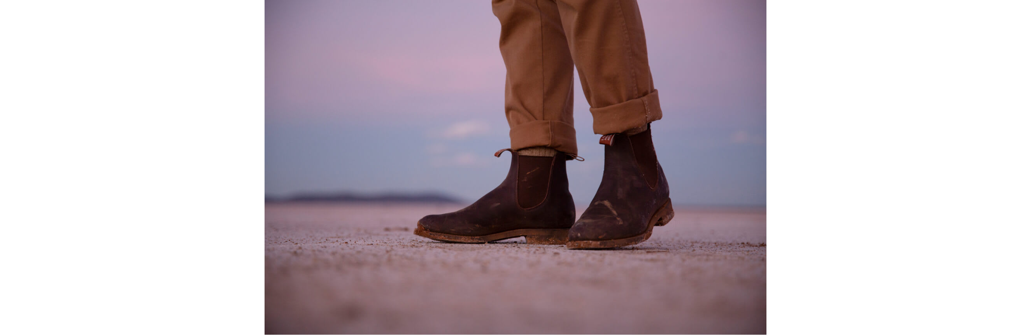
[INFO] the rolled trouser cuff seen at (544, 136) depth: 1.15 meters
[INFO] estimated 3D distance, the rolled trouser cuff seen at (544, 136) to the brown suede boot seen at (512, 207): 0.15 meters
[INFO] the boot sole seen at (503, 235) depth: 1.19 meters
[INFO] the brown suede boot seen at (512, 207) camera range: 1.18 meters
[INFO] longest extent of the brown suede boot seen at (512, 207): 0.30 meters
